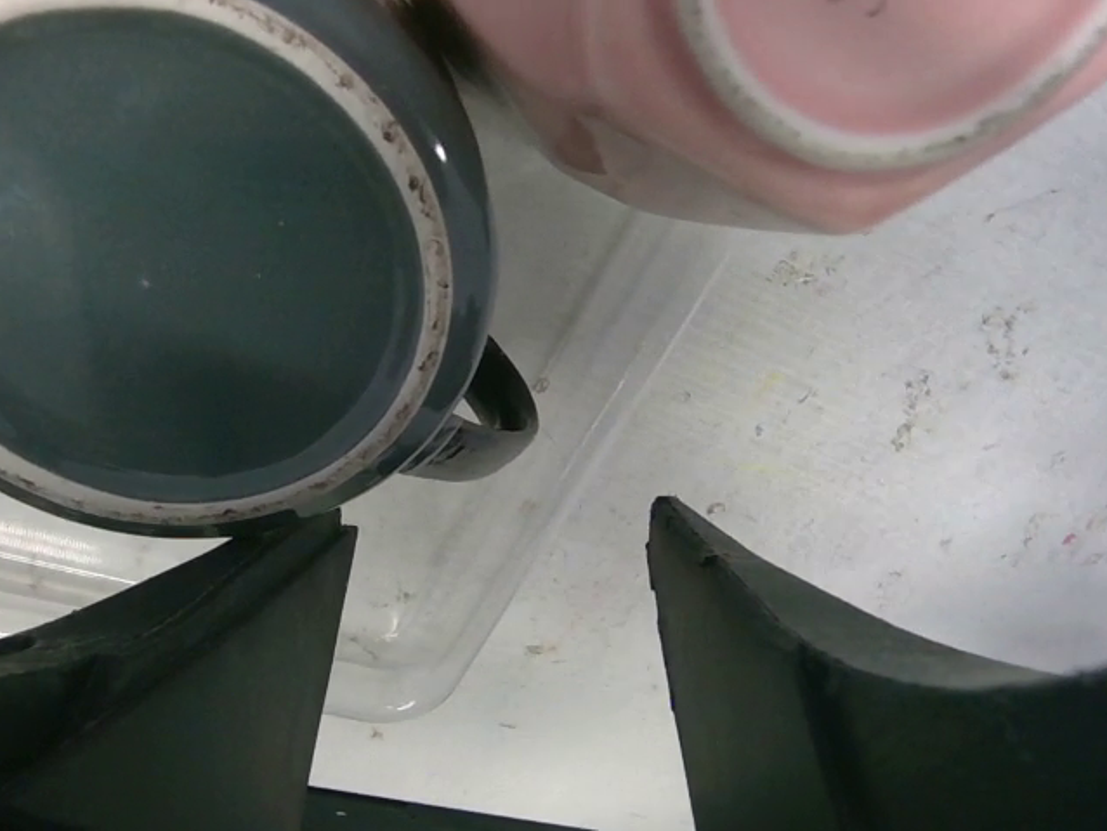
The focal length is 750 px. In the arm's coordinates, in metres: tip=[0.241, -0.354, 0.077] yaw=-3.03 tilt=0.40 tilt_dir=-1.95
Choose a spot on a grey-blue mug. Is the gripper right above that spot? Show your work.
Grey-blue mug: at (141, 250)
Going straight down, the gripper lands at: (455, 368)
Gap right in the image ≈ -0.045 m
Gap up in the image ≈ 0.063 m
Image right, in the arm's axes = (cos(yaw), sin(yaw)) = (cos(-3.03), sin(-3.03)) = (-0.994, -0.111)
Image up, in the arm's axes = (-sin(yaw), cos(yaw)) = (0.111, -0.994)
Move = gap right × image right + gap up × image up = -0.045 × (-0.994, -0.111) + 0.063 × (0.111, -0.994) = (0.052, -0.058) m
Goal = tip + move = (0.241, -0.354) + (0.052, -0.058) = (0.293, -0.412) m
Length of the move = √(0.052² + (-0.058)²) = 0.078 m
Lined up (within 0.02 m)? 0.078 ≥ 0.02, so no
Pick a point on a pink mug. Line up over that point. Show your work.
Pink mug: at (750, 111)
Going straight down, the gripper lands at: (455, 368)
Gap right in the image ≈ 0.017 m
Gap up in the image ≈ 0.080 m
Image right, in the arm's axes = (cos(yaw), sin(yaw)) = (cos(-3.03), sin(-3.03)) = (-0.994, -0.111)
Image up, in the arm's axes = (-sin(yaw), cos(yaw)) = (0.111, -0.994)
Move = gap right × image right + gap up × image up = 0.017 × (-0.994, -0.111) + 0.080 × (0.111, -0.994) = (-0.008, -0.081) m
Goal = tip + move = (0.241, -0.354) + (-0.008, -0.081) = (0.233, -0.435) m
Length of the move = √((-0.008)² + (-0.081)²) = 0.081 m
Lined up to begin with (within 0.02 m)? 0.081 ≥ 0.02, so no
